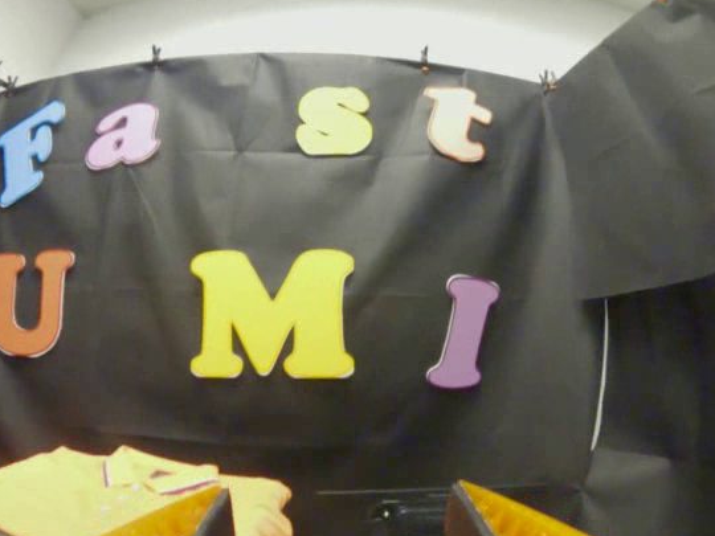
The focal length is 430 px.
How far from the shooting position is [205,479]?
1.533ft

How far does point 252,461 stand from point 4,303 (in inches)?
32.85

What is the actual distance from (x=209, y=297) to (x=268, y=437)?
1.267 ft

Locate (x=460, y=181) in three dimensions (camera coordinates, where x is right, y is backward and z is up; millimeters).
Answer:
(252, -1019, 249)

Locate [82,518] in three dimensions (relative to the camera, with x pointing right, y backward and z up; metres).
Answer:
(-0.305, -0.312, -0.300)

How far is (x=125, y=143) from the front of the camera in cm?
97.8

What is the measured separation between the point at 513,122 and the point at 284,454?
1160 mm

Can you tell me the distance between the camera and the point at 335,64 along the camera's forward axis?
1.087m

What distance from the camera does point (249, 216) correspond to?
959mm

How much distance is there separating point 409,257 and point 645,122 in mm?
682

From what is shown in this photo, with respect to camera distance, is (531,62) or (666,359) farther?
(531,62)

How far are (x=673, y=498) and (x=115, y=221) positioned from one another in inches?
58.76

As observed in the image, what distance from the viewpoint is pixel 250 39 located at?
1099mm

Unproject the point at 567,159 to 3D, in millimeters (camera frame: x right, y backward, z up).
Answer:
(583, -1060, 368)

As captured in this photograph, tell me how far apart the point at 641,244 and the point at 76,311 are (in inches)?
52.15

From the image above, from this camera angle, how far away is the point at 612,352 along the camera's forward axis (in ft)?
3.041

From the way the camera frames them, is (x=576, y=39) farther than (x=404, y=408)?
Yes

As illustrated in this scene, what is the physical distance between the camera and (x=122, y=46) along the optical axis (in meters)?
1.071

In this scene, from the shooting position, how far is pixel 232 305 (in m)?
0.912

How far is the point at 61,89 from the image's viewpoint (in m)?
1.002
